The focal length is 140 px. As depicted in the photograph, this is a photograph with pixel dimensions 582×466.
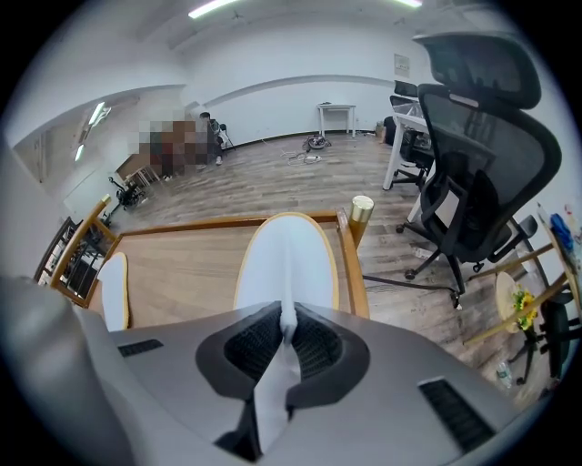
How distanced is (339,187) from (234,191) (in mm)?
1310

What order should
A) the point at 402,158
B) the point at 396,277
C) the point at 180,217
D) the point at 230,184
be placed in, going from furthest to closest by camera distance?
the point at 230,184, the point at 180,217, the point at 402,158, the point at 396,277

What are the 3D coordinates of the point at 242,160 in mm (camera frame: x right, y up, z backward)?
(-927, 1554, -2534)

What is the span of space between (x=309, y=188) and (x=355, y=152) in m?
1.41

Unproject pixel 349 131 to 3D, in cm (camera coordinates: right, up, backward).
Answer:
(164.6, 279.4, -295.5)

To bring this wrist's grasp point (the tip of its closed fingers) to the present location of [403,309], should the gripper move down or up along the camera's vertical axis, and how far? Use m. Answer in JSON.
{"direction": "down", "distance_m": 0.372}

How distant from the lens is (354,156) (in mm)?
1912

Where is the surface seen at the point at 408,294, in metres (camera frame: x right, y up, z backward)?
(0.741, -0.354, -0.644)

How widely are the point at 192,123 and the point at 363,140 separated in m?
4.43

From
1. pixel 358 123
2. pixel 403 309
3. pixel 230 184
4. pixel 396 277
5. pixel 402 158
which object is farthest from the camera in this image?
pixel 358 123

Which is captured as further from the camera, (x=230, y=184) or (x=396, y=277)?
(x=230, y=184)

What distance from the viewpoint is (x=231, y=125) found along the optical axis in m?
2.96

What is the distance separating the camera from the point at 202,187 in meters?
2.04

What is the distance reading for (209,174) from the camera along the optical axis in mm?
2408

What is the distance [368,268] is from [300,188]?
3.510 feet

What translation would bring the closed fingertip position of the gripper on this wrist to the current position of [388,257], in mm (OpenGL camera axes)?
(707, -89, -718)

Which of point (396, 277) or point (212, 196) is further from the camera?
point (212, 196)

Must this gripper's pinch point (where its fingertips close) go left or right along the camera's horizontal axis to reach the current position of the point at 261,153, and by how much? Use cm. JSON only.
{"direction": "left", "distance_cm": 54.6}

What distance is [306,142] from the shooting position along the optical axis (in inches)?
103.24

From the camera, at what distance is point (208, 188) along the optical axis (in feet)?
6.41

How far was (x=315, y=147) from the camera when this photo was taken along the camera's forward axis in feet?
7.42

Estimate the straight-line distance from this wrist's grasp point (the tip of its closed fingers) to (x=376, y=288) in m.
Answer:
0.86

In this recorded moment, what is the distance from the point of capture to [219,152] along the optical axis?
272.0cm

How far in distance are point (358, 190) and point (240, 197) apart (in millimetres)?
1341

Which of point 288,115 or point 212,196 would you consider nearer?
point 212,196

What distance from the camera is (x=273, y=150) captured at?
8.541 feet

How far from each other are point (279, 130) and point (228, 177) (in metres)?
2.26
